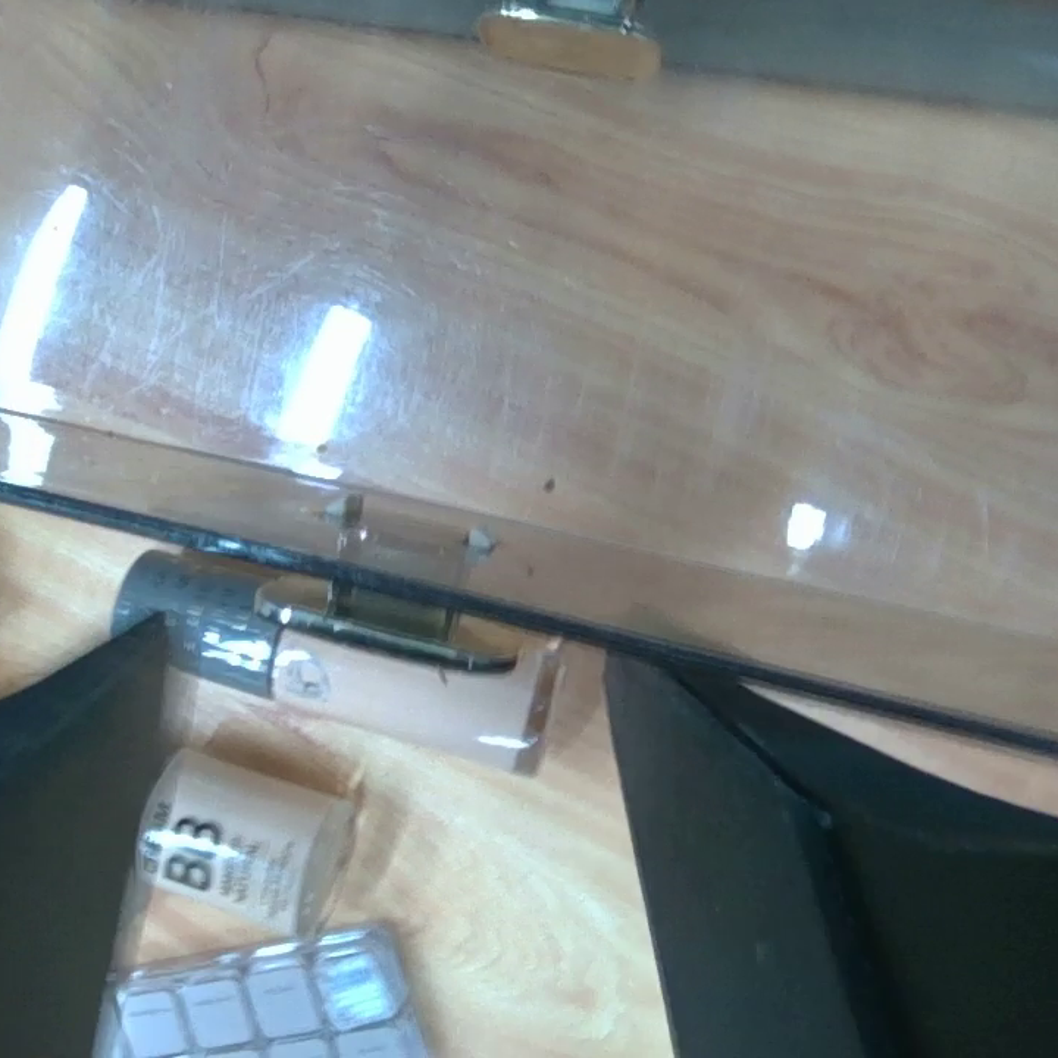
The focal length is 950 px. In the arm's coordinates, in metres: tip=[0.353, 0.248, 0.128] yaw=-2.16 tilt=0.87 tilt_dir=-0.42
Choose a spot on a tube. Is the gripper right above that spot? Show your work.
Tube: at (390, 675)
Spot straight below the gripper: (477, 578)
Gap right in the image ≈ -0.018 m
Gap up in the image ≈ -0.022 m
Image right, in the arm's axes = (cos(yaw), sin(yaw)) = (cos(-2.16), sin(-2.16)) = (-0.556, -0.831)
Image up, in the arm's axes = (-sin(yaw), cos(yaw)) = (0.831, -0.556)
Move = gap right × image right + gap up × image up = -0.018 × (-0.556, -0.831) + (-0.022) × (0.831, -0.556) = (-0.008, 0.027) m
Target = tip + move = (0.353, 0.248) + (-0.008, 0.027) = (0.345, 0.275) m
Distance to move = √((-0.008)² + 0.027²) = 0.028 m
Lined up (within 0.02 m)? 0.028 ≥ 0.02, so no
